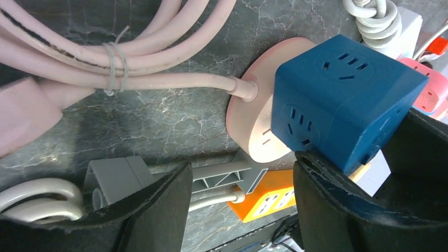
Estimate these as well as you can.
1. L/R offset to the pink socket block at (432, 96) from the tips, in cm?
right 19.2 centimetres
2. What lateral offset separates the glossy blue plastic cube adapter at (347, 90) from the gripper's fingertips, in cm?
right 5.3 centimetres
3. Give the along-axis distance from the fingertip plane to the glossy blue plastic cube adapter at (347, 90). [cm]
approximately 1.4 centimetres
4. What advance is still needed to bring the fingertips level with the pink socket block at (432, 96), in cm?
approximately 10.3 centimetres
